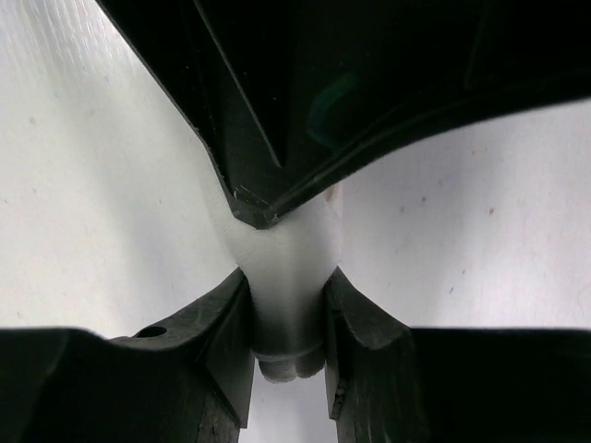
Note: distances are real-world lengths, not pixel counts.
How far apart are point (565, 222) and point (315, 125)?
0.151 m

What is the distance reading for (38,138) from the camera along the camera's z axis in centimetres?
13.0

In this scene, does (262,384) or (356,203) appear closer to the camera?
(356,203)

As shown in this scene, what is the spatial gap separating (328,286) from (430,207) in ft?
0.224

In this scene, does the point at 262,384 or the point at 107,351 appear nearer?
the point at 107,351

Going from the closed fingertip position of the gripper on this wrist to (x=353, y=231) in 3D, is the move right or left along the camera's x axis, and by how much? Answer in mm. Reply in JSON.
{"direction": "right", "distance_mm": 26}

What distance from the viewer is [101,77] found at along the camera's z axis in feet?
0.414

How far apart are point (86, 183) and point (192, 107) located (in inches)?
3.24

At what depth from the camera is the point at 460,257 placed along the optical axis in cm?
16.2

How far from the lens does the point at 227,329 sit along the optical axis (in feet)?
0.272

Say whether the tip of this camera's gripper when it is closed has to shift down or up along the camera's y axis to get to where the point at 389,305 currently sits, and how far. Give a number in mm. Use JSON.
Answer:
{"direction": "down", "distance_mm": 21}

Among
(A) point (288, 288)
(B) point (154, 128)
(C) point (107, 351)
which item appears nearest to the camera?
(C) point (107, 351)

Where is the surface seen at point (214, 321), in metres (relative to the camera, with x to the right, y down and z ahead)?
(-0.020, 0.023, 0.083)

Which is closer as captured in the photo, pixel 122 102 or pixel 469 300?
pixel 122 102

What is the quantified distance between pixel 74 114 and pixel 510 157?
0.169m

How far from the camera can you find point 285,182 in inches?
3.18

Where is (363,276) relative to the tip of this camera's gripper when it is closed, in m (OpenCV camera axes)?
(0.032, 0.007, 0.011)

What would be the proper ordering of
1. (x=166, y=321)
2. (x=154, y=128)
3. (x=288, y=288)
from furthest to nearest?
1. (x=154, y=128)
2. (x=288, y=288)
3. (x=166, y=321)

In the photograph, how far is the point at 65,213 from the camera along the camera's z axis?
0.458ft

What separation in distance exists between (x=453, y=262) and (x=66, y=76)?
0.555 ft

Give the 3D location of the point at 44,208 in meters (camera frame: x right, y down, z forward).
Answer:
(-0.099, -0.004, 0.138)

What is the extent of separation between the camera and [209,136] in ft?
0.284

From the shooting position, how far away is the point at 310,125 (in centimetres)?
6.5

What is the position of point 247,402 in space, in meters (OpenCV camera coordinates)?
(-0.016, 0.054, 0.106)

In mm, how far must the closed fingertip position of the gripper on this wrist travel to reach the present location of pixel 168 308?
57

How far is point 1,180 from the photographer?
0.134 meters

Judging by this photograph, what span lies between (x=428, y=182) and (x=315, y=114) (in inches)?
3.91
